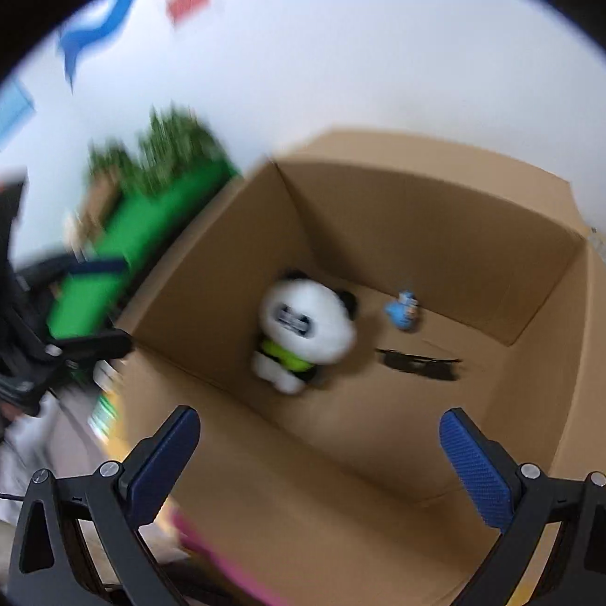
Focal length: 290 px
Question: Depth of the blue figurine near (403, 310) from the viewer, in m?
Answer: Somewhere near 0.485 metres.

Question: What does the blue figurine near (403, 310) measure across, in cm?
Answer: 5.8 centimetres, roughly.

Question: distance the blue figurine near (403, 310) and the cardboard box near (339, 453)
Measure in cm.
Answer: I'd say 26.9 centimetres.

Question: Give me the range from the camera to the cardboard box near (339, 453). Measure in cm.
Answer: 44.0 centimetres from the camera.

